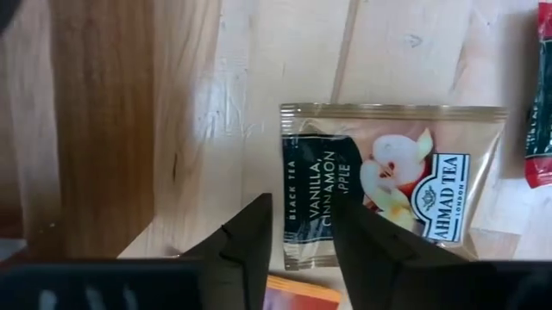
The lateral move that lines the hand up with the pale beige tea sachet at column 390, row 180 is 3.1 centimetres to the right.
